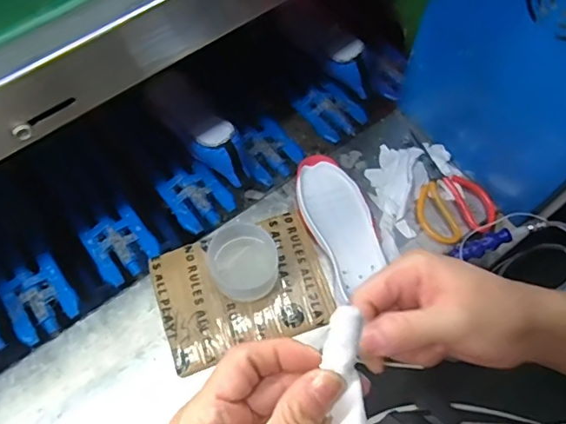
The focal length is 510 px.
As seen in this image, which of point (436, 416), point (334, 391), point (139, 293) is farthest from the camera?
point (139, 293)

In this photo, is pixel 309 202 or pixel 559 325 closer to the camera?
pixel 559 325

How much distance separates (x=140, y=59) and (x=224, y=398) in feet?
2.567

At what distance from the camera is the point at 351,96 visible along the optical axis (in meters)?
0.946

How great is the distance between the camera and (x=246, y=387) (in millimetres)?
265

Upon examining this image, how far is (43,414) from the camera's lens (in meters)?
0.679

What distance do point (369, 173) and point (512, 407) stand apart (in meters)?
0.465

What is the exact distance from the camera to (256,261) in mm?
711

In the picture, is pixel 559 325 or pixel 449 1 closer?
pixel 559 325

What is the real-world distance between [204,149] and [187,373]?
0.328m

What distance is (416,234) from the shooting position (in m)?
0.778

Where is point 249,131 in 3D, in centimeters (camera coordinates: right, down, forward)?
(-6.1, -14.5, 92.3)

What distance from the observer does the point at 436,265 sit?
314mm

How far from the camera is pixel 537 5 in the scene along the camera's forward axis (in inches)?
21.50

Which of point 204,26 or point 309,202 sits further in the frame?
point 204,26

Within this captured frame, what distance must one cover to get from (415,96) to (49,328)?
675 millimetres

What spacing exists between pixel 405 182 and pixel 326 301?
230 mm

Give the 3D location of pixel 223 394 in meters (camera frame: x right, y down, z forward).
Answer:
(-0.030, 0.093, 0.259)

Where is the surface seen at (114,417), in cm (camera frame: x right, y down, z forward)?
(-22.4, 27.3, 67.9)

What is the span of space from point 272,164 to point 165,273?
261mm

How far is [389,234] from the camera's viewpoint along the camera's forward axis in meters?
0.773

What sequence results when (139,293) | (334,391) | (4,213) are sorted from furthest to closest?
(4,213), (139,293), (334,391)

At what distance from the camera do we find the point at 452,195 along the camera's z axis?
32.14 inches
